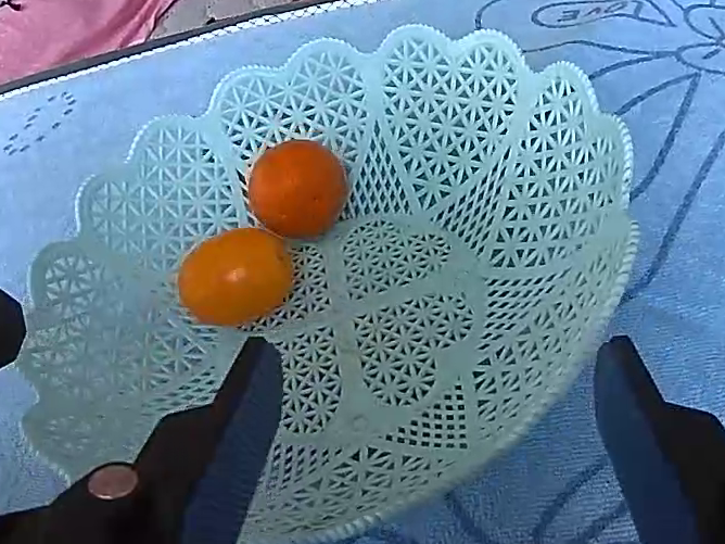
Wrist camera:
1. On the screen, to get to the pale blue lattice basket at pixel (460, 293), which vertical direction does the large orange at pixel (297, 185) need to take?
down
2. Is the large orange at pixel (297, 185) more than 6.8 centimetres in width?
no
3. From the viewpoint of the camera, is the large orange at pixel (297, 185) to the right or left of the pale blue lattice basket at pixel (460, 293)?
left
